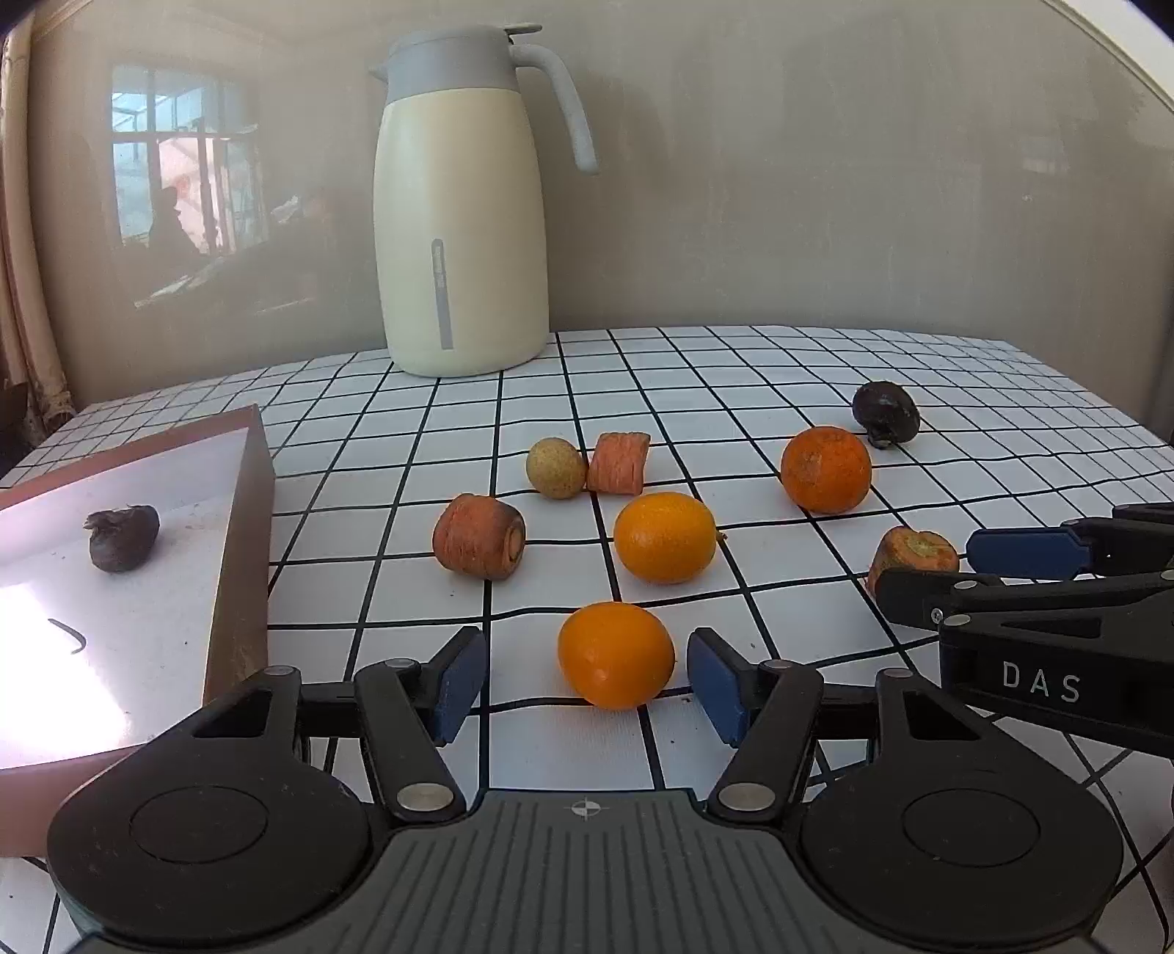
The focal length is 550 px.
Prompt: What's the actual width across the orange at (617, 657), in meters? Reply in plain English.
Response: Measured across, the orange at (617, 657) comes to 0.032 m.

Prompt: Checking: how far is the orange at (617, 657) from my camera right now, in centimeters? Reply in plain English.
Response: Along the camera's viewing axis, the orange at (617, 657) is 14.2 cm out.

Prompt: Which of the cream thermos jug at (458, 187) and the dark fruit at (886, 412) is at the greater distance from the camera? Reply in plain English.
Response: Looking at the cream thermos jug at (458, 187) and the dark fruit at (886, 412), the one further back is the cream thermos jug.

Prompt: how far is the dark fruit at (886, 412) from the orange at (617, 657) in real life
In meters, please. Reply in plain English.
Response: The real-world distance between the orange at (617, 657) and the dark fruit at (886, 412) is approximately 0.225 m.

